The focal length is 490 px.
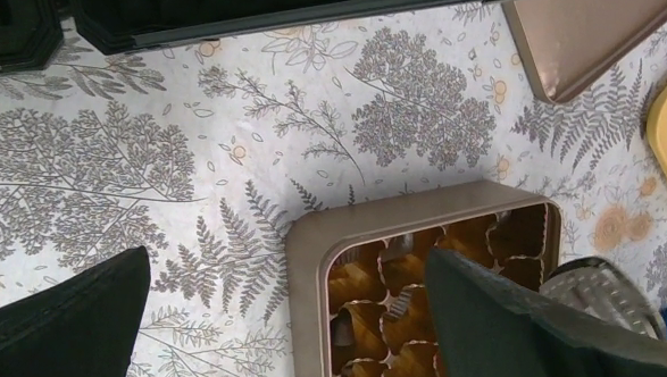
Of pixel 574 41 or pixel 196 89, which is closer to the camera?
pixel 196 89

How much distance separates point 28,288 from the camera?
0.26 m

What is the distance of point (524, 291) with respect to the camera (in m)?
0.11

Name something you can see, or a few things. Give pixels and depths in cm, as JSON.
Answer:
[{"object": "tin", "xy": [311, 298], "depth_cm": 29.1}]

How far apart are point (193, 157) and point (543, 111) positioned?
275 millimetres

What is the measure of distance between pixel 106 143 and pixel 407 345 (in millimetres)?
240

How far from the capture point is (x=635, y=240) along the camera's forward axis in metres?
0.49

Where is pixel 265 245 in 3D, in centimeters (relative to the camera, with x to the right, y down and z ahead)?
(-4.5, 3.8, 31.7)

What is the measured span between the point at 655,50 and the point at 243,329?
1.350 ft

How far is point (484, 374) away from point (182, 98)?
224mm

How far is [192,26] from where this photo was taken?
0.19 m

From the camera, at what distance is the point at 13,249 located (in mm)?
251

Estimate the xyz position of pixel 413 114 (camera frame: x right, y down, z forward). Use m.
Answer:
(0.054, -0.051, 0.345)

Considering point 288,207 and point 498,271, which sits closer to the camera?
point 288,207

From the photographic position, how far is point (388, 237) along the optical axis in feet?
0.95

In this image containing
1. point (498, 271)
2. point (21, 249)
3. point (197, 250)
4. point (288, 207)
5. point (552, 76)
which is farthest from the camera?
point (552, 76)

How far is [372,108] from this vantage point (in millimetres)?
329

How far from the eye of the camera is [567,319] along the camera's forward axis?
92 millimetres
